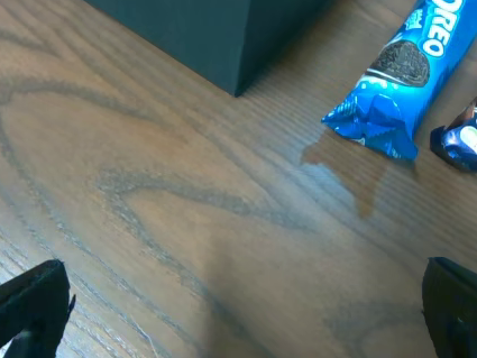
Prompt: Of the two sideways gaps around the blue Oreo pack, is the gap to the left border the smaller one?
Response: No

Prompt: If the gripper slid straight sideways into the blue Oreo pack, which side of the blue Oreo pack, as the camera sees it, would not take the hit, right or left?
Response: Right

